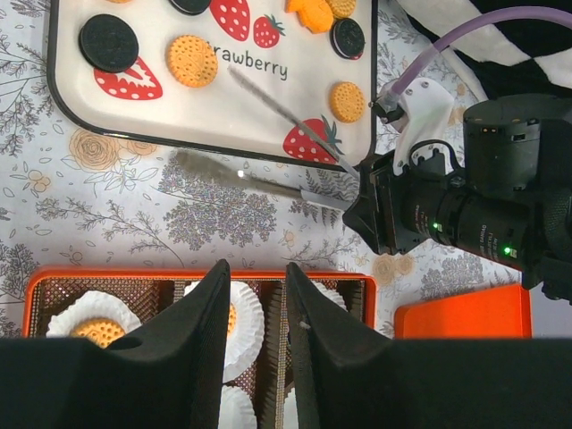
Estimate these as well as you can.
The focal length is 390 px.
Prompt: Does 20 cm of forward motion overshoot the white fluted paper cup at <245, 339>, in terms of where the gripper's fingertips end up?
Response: Yep.

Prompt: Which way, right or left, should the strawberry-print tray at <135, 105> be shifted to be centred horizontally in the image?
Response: Right.

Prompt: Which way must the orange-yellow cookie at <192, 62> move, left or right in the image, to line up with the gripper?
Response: Right.

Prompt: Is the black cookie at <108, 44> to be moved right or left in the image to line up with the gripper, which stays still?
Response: Right.

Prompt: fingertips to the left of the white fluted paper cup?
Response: Nope.

